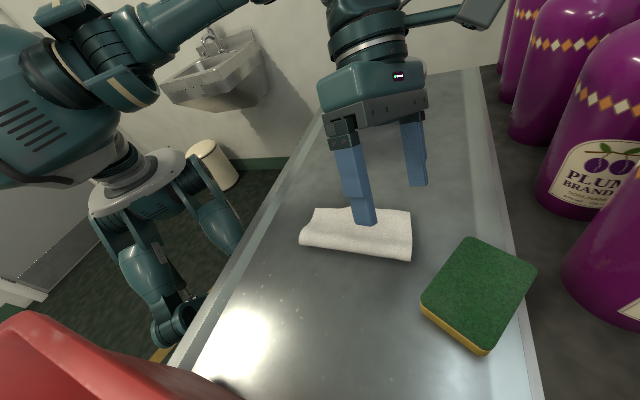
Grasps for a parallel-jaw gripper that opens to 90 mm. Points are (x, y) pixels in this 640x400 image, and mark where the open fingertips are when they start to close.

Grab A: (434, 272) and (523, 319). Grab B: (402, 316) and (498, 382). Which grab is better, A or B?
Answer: A

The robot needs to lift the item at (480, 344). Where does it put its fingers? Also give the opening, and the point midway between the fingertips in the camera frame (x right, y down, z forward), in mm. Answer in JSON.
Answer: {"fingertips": [[432, 268], [525, 325]], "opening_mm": 87, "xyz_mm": [156, 96, 240]}

